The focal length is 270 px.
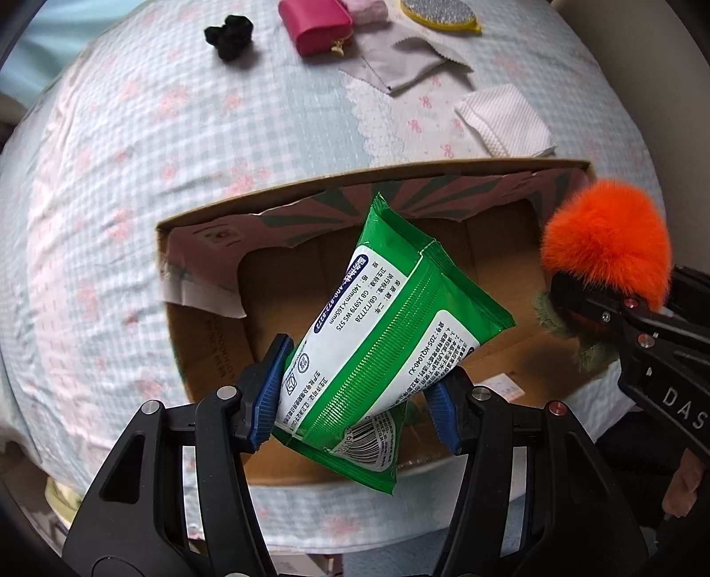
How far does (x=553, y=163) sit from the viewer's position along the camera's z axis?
0.471 feet

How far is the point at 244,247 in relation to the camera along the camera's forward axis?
0.201 meters

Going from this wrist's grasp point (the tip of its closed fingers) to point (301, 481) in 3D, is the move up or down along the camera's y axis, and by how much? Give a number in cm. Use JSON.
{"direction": "down", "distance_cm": 9.4}

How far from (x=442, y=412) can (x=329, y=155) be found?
8.90 inches

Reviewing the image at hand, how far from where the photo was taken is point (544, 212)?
0.717 ft

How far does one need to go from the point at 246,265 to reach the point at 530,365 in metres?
0.255

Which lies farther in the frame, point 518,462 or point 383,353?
point 518,462

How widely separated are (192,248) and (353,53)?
266 millimetres

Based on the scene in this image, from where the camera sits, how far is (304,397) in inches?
3.26

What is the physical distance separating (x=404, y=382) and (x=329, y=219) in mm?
135

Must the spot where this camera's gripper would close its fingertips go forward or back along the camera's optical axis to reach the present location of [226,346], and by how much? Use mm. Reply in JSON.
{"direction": "forward", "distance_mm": 48}

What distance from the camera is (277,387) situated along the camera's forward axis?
89mm

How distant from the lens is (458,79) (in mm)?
241

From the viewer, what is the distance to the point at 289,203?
0.148 metres

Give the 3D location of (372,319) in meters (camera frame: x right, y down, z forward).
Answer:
(0.005, 0.014, 0.083)

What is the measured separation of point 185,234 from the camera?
0.478 feet

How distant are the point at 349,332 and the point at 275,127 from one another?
0.760ft

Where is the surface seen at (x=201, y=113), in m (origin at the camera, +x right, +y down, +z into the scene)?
(-0.167, -0.172, 0.227)

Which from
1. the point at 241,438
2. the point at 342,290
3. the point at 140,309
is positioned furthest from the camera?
the point at 140,309

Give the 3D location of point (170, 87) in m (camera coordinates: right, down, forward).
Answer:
(-0.230, -0.230, 0.223)

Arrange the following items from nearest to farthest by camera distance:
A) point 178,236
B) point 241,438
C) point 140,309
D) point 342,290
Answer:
point 241,438, point 342,290, point 178,236, point 140,309

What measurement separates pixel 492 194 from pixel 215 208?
18.4 centimetres

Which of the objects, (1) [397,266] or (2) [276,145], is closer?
(1) [397,266]

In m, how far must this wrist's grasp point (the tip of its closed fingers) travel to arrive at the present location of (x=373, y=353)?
0.051

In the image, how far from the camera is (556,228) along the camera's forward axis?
9.2 centimetres

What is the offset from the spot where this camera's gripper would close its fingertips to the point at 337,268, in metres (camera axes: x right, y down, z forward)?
(-0.014, -0.038, 0.099)
